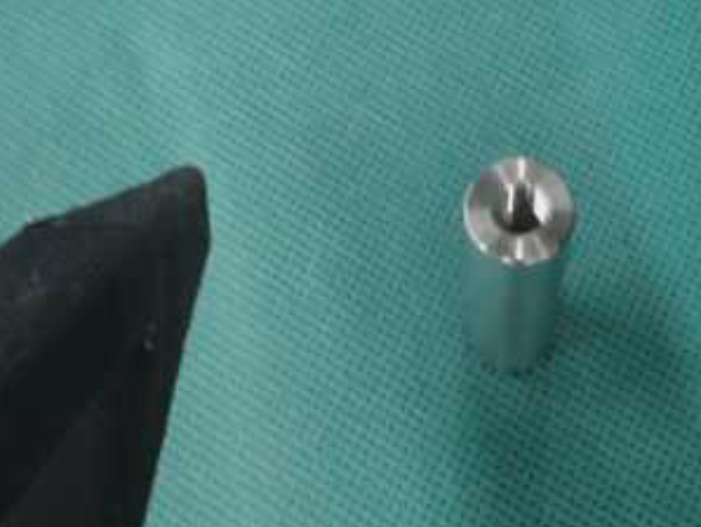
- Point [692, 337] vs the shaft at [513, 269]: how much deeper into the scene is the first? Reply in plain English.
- With the shaft at [513, 269] set to zero depth, point [692, 337] sits at 0.037 m.
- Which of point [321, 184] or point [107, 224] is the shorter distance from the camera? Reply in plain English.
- Weighing point [321, 184] against point [107, 224] for camera distance, the nearer is point [107, 224].
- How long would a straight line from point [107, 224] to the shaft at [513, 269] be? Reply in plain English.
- Straight-line distance, point [107, 224] to the shaft at [513, 269]: 0.047 m.
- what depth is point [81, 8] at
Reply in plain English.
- The z-distance from the camera to point [81, 8] is 0.224 m.
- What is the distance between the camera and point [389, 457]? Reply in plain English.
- Point [389, 457] appears at a camera distance of 0.196 m.
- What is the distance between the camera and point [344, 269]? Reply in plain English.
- The picture puts point [344, 269] at a depth of 0.206 m.
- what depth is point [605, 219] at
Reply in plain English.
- From the viewpoint of this photo, point [605, 219] is 0.205 m away.
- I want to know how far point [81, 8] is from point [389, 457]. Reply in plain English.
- A straight line from point [81, 8] to point [389, 457] would be 0.081 m long.
